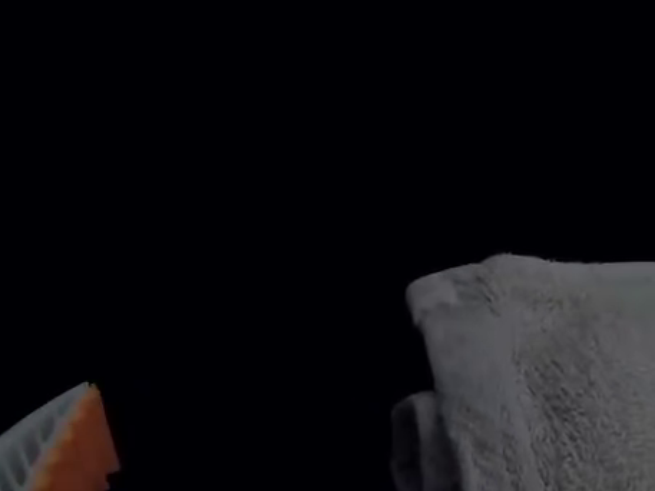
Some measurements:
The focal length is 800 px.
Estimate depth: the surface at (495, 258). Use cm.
approx. 18.9 centimetres

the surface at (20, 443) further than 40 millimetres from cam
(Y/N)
Y

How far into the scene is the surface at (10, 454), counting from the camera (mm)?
approx. 98 millimetres

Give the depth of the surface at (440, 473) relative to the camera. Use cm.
approx. 15.2 centimetres

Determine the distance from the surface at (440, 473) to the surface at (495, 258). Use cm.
approx. 5.9 centimetres

